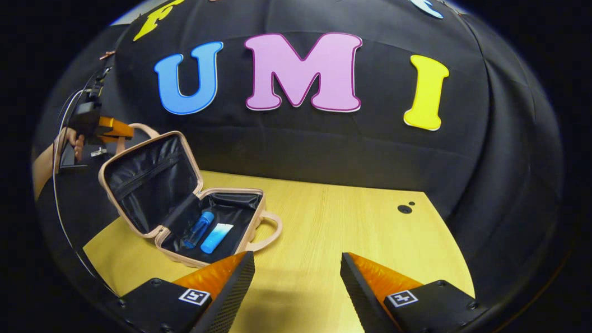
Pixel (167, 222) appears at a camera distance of 38 cm.
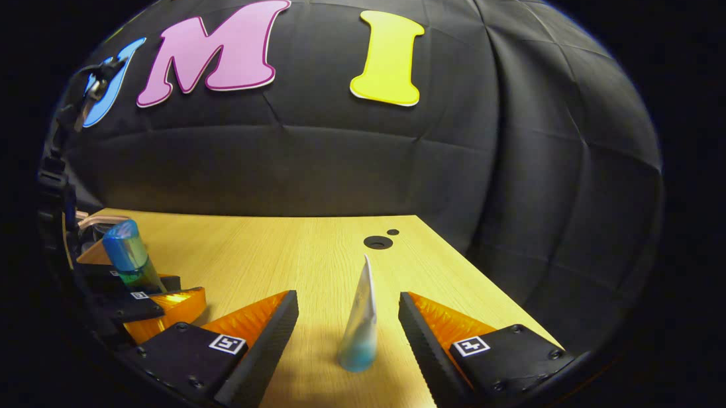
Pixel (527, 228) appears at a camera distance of 47 cm.
